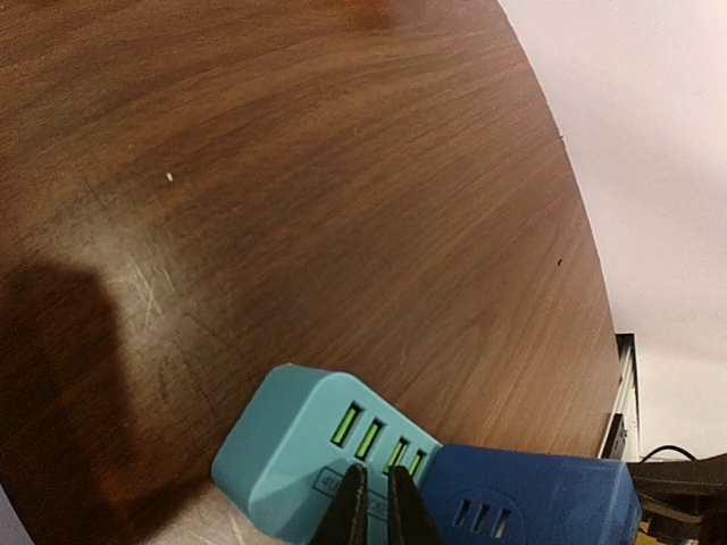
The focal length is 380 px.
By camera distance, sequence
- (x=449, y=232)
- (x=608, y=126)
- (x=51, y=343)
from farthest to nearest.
(x=608, y=126) → (x=449, y=232) → (x=51, y=343)

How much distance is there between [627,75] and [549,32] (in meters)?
0.09

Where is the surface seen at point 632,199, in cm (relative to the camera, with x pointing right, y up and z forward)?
(28.6, 9.3, 34.9)

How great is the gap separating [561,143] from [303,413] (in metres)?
0.36

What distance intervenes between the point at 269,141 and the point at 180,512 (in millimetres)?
124

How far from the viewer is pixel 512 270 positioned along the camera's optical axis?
0.748ft

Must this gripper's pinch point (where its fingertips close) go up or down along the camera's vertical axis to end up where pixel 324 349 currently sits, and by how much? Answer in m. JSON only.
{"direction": "up", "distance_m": 0.030}

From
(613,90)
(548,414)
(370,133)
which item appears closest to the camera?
(370,133)

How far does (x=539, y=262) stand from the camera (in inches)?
10.12

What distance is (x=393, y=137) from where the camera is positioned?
0.17 m

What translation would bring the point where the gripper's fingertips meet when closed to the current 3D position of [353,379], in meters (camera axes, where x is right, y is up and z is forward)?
(-0.006, 0.027, 0.007)

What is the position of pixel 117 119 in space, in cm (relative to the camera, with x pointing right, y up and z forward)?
(-7.5, 4.8, 8.8)

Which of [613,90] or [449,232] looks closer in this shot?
[449,232]

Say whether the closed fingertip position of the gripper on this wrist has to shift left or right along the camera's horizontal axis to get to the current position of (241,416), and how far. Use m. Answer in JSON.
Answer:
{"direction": "left", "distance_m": 0.042}

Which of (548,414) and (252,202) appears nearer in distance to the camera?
(252,202)

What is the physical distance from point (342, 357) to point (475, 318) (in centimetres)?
8.8

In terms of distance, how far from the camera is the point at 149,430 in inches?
3.51

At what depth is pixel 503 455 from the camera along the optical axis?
9.9cm

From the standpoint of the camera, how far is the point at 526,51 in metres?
0.31

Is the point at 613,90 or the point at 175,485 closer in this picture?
the point at 175,485

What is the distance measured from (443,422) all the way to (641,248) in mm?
365

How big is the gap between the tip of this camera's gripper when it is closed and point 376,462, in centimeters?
0.9

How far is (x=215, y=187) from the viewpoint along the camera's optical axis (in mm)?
110

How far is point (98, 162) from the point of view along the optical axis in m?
0.09

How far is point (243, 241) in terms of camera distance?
0.12m

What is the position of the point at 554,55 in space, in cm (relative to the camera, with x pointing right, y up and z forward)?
(18.2, 22.9, 30.7)

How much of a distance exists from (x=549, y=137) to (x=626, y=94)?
0.11m
